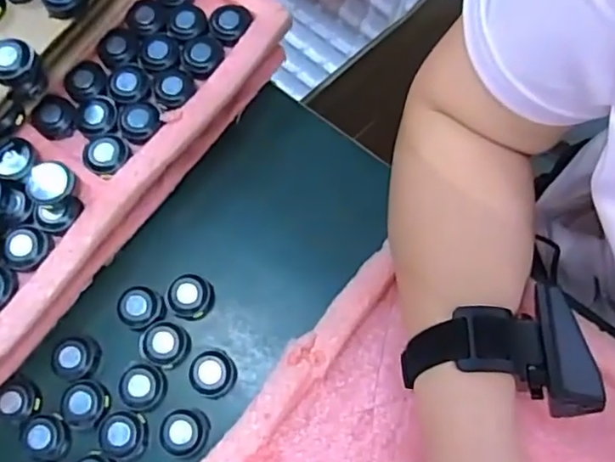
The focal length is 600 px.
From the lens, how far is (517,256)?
35.7 centimetres

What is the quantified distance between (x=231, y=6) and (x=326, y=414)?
0.292m

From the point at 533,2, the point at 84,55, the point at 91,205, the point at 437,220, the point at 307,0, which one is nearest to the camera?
the point at 533,2

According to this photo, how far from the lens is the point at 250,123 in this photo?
1.502 feet

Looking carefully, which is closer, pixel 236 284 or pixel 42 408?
pixel 42 408

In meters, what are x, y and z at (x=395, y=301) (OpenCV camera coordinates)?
(0.057, 0.046, 0.392)

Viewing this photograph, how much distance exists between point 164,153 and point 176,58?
75mm

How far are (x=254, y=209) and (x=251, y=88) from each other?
0.091 metres

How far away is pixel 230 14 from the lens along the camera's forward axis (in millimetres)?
432

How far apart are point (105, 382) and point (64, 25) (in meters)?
0.236

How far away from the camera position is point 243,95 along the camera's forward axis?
45.1cm

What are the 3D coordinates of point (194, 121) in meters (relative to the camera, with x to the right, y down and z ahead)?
(-0.077, -0.075, 0.410)

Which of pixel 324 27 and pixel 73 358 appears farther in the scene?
pixel 324 27

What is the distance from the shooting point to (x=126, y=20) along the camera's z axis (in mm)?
437

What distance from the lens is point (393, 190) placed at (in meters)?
0.369

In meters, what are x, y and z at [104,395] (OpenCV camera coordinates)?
(-0.133, 0.108, 0.393)

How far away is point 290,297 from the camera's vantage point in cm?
44.7

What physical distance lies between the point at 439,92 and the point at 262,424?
22.8 centimetres

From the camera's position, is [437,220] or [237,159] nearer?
[437,220]

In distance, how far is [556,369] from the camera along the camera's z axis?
0.321 metres

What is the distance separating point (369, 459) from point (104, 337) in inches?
7.61

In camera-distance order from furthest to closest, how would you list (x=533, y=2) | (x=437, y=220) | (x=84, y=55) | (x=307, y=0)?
(x=307, y=0)
(x=84, y=55)
(x=437, y=220)
(x=533, y=2)

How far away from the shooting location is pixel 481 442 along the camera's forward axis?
0.284 metres
